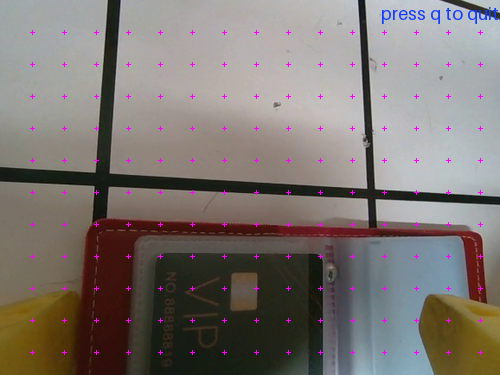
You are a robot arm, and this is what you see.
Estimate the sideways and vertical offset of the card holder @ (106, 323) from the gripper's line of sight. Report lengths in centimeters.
Go 3.9 centimetres to the left and 0.1 centimetres down.
